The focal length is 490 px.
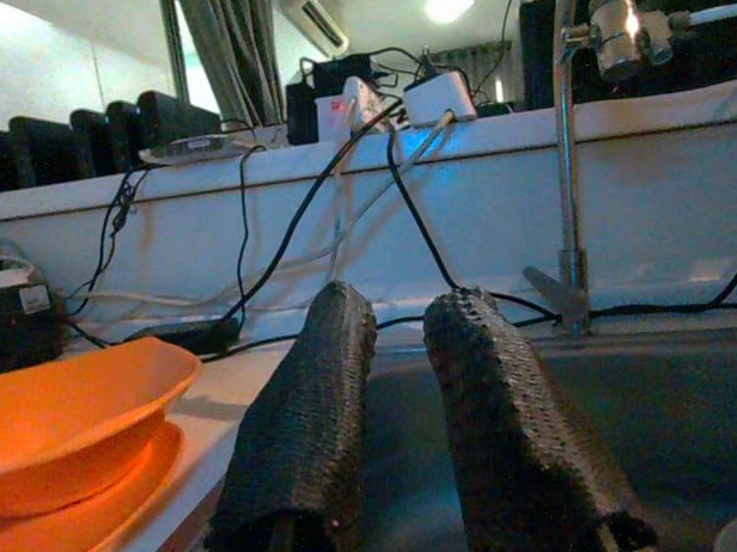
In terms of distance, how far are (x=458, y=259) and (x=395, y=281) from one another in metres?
0.081

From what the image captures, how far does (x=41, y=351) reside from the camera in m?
0.641

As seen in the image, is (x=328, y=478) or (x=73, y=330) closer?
(x=328, y=478)

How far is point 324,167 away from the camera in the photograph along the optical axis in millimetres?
556

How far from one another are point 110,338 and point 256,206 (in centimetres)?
29.4

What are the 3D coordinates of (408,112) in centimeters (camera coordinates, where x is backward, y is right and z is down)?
(-51.3, 4.3, -17.7)

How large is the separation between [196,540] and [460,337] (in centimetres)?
24.5

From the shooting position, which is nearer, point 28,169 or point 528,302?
point 528,302

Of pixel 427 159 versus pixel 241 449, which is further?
pixel 427 159

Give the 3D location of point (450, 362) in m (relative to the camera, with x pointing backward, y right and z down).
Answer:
(-0.087, 0.015, 0.016)

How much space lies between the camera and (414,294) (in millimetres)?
581

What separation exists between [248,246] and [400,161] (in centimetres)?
22.4

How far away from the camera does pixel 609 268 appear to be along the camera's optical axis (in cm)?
53.1

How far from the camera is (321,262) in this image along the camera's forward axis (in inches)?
23.60

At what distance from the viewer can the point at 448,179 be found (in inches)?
21.52

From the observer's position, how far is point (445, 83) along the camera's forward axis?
49.5 centimetres

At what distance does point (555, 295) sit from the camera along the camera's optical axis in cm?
46.3

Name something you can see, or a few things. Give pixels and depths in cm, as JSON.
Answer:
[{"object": "faucet", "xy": [572, 167], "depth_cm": 46.6}]
